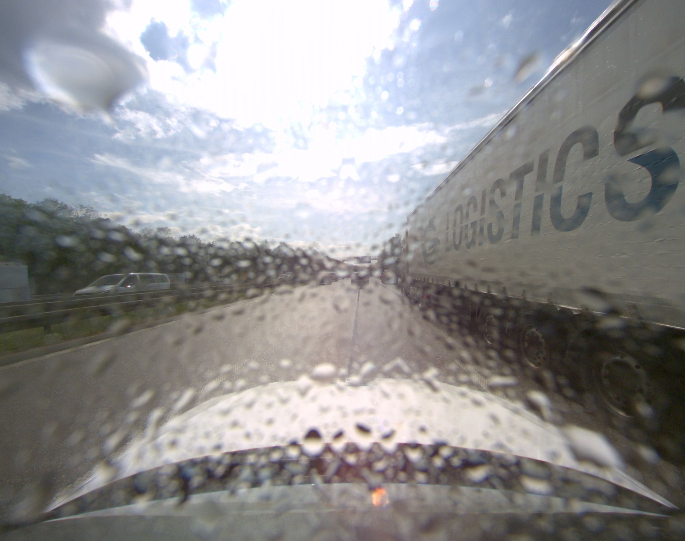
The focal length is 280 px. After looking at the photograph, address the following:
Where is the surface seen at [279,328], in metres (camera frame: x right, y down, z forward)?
(-1.72, 1.58, 7.81)

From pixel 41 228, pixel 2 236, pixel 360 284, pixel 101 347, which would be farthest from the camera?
pixel 41 228

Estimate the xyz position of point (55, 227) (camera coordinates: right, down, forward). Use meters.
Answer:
(-35.76, -5.35, 36.46)

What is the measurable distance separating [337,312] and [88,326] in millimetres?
7149

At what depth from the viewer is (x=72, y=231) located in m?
36.2

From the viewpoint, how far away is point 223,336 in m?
7.02

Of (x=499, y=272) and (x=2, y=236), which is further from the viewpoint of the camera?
(x=2, y=236)

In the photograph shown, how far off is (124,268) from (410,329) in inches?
1884

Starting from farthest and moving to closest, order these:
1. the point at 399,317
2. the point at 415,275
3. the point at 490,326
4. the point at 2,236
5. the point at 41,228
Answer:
the point at 41,228 → the point at 2,236 → the point at 415,275 → the point at 399,317 → the point at 490,326

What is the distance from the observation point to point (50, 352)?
6457 millimetres

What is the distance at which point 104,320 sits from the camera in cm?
813

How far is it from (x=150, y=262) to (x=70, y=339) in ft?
177

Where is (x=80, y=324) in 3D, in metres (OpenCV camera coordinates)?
(-7.87, 1.60, 8.75)

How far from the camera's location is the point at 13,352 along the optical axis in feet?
19.2

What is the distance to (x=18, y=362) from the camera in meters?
6.00

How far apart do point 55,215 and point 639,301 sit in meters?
51.1

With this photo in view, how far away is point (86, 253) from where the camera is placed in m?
38.2

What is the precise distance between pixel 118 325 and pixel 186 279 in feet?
42.8

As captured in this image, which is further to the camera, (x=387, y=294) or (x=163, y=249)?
(x=163, y=249)

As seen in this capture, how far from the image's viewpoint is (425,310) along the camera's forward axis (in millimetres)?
10046

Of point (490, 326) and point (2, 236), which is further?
point (2, 236)

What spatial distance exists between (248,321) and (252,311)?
111 inches

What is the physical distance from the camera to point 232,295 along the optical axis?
16.4m
